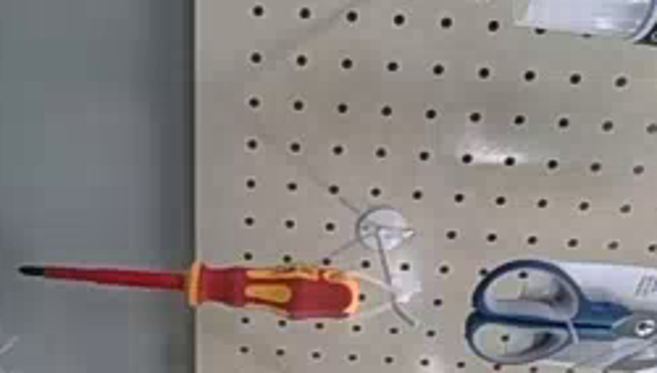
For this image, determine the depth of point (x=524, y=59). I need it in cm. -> 37.2 cm
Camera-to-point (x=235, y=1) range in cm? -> 34.8 cm
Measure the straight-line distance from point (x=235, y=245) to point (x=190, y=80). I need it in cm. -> 12.4 cm
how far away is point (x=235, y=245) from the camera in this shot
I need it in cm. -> 41.6 cm
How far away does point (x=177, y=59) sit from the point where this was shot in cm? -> 38.9 cm
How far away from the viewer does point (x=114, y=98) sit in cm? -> 39.7 cm
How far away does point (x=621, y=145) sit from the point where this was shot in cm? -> 39.9 cm
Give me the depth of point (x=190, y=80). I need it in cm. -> 39.5 cm
